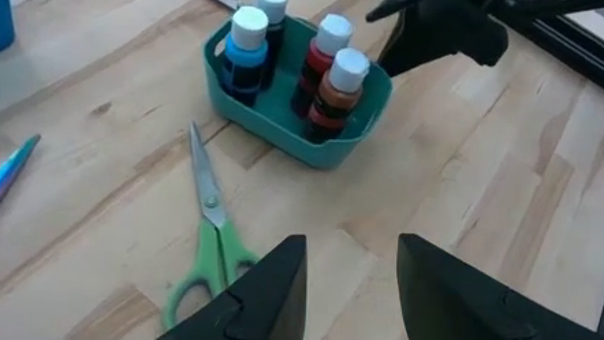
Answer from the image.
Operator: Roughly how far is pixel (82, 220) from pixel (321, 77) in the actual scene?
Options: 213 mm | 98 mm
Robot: 213 mm
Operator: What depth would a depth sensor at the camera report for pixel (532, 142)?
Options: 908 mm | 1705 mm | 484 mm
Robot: 484 mm
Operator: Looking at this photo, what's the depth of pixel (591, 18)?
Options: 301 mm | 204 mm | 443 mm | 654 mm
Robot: 654 mm
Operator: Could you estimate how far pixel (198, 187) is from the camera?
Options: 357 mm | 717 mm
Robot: 357 mm
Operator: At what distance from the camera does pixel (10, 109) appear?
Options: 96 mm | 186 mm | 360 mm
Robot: 360 mm
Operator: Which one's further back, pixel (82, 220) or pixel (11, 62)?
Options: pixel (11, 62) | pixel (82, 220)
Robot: pixel (11, 62)
